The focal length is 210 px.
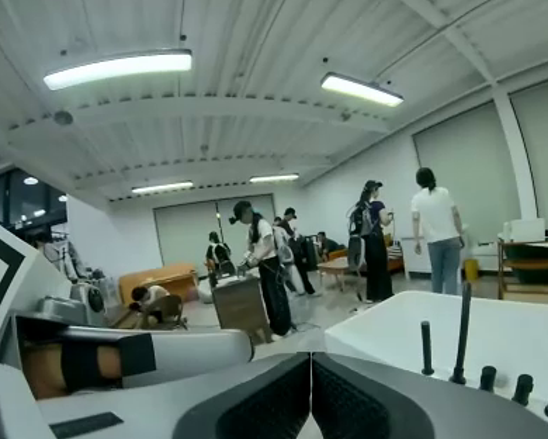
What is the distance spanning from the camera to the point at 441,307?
915 millimetres

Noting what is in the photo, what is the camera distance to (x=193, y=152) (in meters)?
3.654

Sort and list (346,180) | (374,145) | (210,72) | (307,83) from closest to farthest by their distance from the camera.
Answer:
(210,72) → (307,83) → (374,145) → (346,180)

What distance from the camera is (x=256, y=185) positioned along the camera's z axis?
18.732 feet

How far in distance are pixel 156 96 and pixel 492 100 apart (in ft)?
13.877

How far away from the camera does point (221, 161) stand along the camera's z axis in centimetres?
415.4

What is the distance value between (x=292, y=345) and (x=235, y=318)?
2.048 feet

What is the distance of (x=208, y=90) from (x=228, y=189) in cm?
328.5

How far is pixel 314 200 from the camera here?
230.66 inches

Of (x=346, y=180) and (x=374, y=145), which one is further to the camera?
(x=346, y=180)

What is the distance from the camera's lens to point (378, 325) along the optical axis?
1.005 meters

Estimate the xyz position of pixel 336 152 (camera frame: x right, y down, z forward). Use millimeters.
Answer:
(1373, -1546, 4625)

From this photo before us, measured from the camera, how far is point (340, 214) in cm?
510.7

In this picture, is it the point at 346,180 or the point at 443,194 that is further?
the point at 346,180

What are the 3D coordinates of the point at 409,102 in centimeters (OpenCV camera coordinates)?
(197.5, -188.4, 267.0)

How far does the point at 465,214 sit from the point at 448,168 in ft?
2.607

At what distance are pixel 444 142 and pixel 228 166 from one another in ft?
12.689

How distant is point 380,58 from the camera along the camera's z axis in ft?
6.117

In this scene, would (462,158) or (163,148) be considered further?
(163,148)

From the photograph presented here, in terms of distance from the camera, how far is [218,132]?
318.9 centimetres

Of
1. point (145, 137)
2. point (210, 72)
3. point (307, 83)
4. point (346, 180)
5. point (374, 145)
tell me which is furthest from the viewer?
point (346, 180)

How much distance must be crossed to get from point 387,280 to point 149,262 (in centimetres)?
519.2

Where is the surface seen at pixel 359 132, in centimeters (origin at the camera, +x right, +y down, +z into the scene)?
(154.8, -168.3, 371.7)
